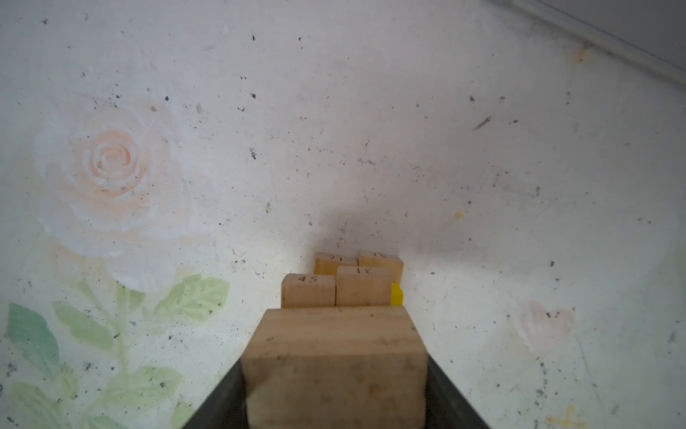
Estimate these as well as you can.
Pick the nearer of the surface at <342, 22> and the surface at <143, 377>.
the surface at <342, 22>
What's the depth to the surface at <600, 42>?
~125 millimeters
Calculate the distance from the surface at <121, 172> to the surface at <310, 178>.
~116 millimeters
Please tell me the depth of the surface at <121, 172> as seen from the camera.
~147 millimeters
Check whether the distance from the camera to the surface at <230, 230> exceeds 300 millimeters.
no
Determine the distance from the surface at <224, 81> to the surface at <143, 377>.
~188 millimeters
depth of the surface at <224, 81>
~138 millimeters
